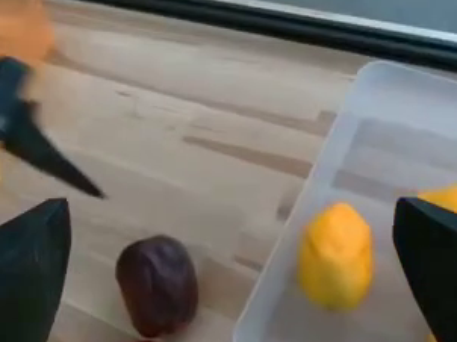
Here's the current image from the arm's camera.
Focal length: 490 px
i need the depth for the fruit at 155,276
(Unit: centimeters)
Looks like 37.0 cm.
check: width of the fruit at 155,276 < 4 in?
Yes
